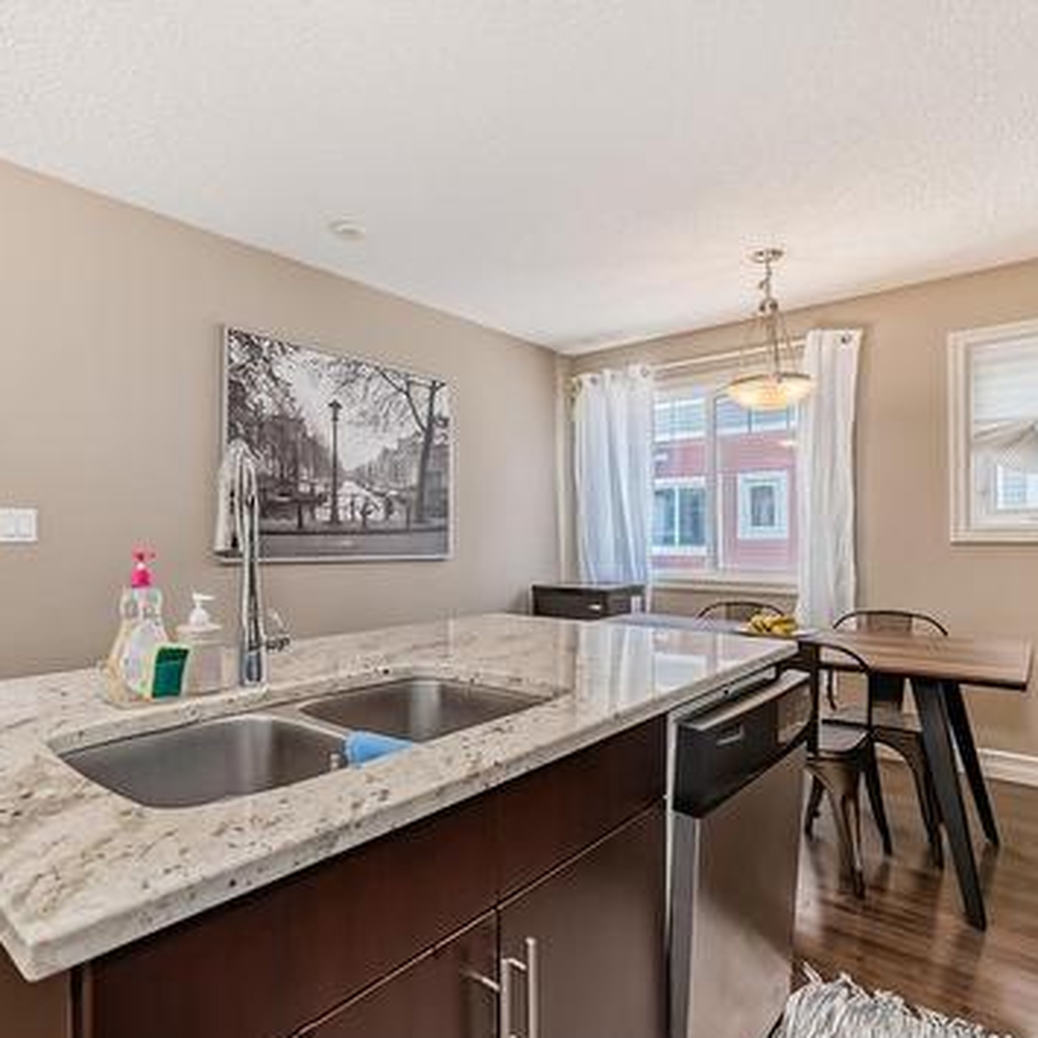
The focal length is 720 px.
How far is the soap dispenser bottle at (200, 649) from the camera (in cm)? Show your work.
Opposite edges: (195, 591), (207, 693)
Physical size ≈ 17.3 cm
Apparent size = √((207 - 195)² + (693 - 591)²) = 103 px
Depth = focal length · physical size / apparent size = 720 · 17.3 / 103 = 120.9 cm
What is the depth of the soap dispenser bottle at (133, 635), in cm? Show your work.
Opposite edges: (152, 554), (119, 700)
Physical size ≈ 24.4 cm
Apparent size = √((152 - 119)² + (700 - 554)²) = 150 px
Depth = focal length · physical size / apparent size = 720 · 24.4 / 150 = 117.1 cm
